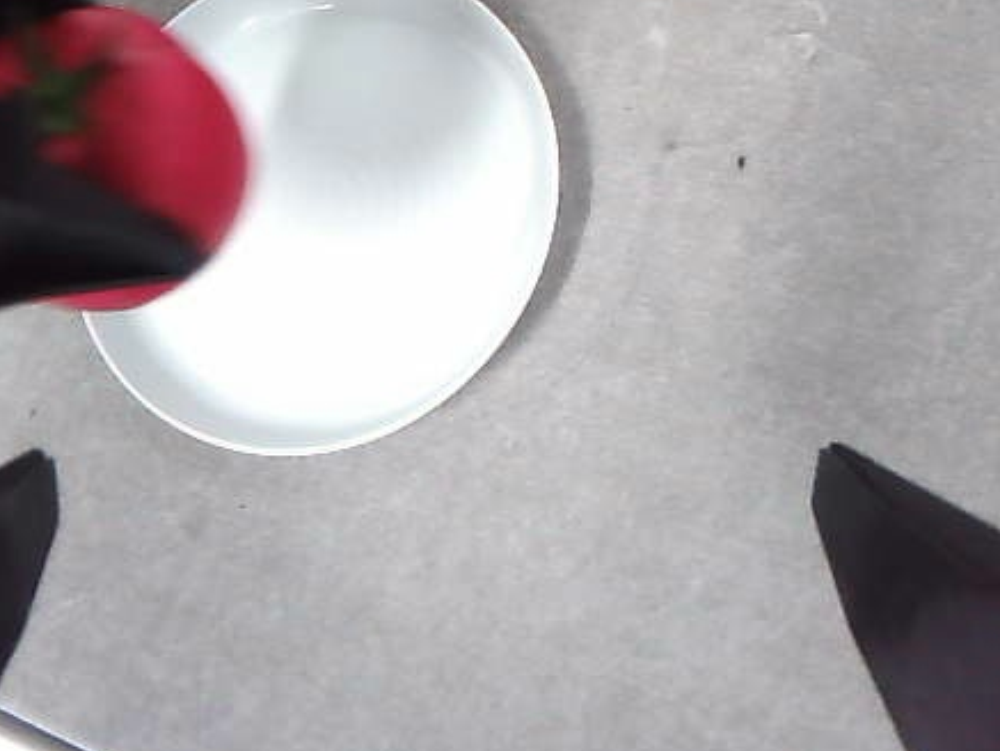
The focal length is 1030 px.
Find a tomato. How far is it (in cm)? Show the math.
Location: (133, 115)
Endpoints: (26, 31), (239, 201)
Size in pixels = sqrt((239 - 26)**2 + (201 - 31)**2) = 273 px
Real size ~ 6.5 cm
Distance = focal length * real size / size in pixels = 1030 * 6.5 / 273 = 24.5 cm
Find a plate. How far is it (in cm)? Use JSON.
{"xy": [378, 269], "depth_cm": 36.6}
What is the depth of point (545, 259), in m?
0.354
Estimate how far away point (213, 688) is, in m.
0.346
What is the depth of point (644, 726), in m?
0.308
